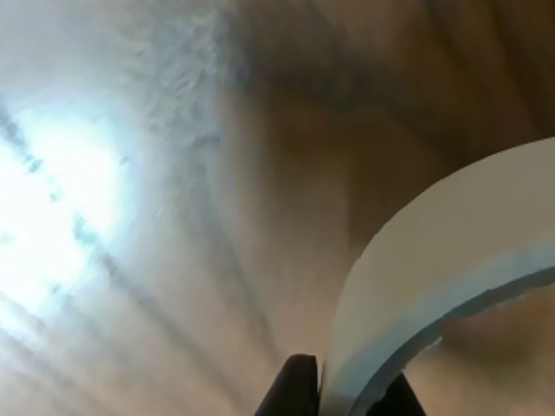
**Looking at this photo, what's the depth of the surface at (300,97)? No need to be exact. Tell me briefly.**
Looks like 4 in.

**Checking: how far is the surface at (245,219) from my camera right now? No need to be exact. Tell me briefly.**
5 in, roughly.

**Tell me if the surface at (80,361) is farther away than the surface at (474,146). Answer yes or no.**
Yes

